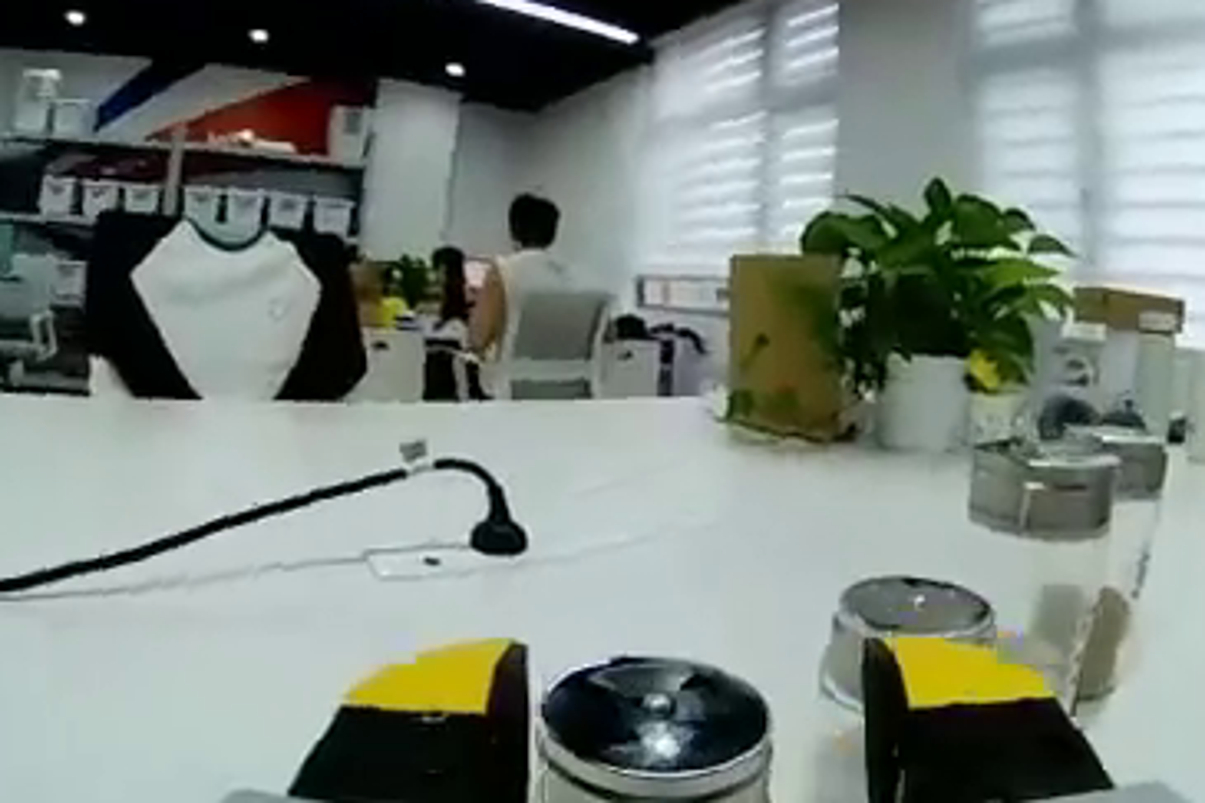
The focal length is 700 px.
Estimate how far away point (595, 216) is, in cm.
475.8
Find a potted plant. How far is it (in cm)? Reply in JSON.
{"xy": [949, 282], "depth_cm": 85.3}
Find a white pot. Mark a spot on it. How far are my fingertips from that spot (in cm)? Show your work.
Where the fingertips would meet: at (689, 606), depth ≈ 12.4 cm
White pot: at (926, 388), depth ≈ 85.6 cm
Ahead = object depth - fingertip depth = 85.6 - 12.4 = 73.2 cm
Right of the fingertips ≈ 28.7 cm
Down from the fingertips ≈ 1.3 cm
Distance = √(ahead² + right² + down²) = √(73.2² + 28.7² + 1.3²) = 78.6 cm
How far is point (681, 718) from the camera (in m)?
0.110
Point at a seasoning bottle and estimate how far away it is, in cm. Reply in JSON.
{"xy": [648, 741], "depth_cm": 10.1}
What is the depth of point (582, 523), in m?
0.493
